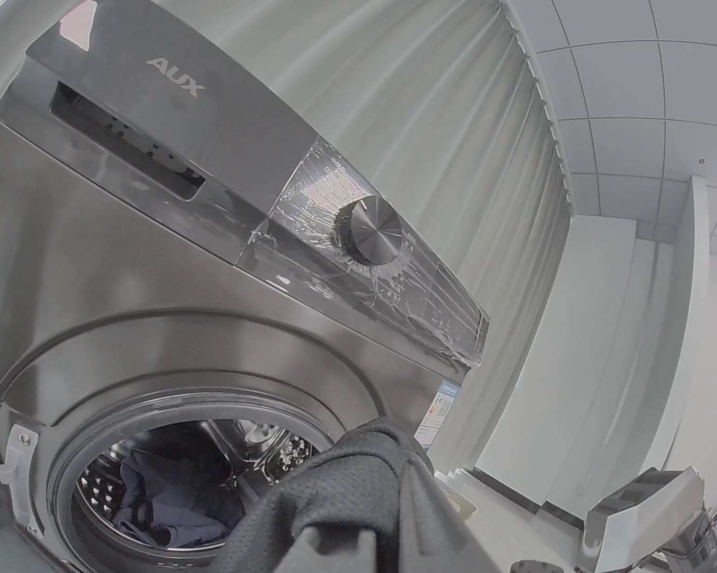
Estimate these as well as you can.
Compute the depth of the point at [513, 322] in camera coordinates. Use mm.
1761

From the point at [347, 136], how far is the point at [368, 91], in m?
0.179

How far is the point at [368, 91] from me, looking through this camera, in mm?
769

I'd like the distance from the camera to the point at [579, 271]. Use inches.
83.6

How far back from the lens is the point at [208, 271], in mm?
173

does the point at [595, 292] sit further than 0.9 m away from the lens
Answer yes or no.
yes

